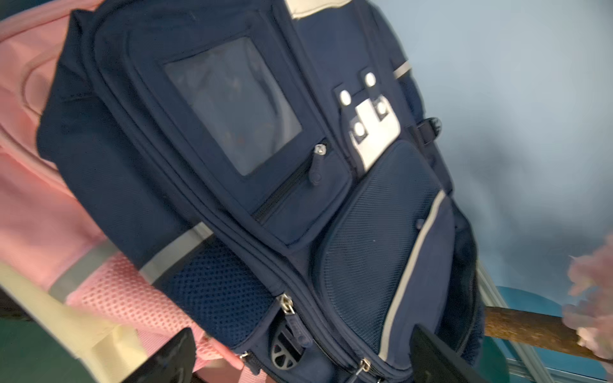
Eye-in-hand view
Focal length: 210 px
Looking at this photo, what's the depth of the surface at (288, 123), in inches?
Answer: 7.1
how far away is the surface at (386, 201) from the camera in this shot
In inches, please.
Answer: 9.0
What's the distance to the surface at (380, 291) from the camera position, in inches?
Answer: 7.8
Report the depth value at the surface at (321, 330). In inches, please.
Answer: 6.2
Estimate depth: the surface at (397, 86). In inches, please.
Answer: 11.2
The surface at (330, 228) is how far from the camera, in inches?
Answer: 7.2
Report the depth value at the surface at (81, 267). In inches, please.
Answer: 4.8
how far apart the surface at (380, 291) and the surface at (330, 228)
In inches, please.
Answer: 3.0
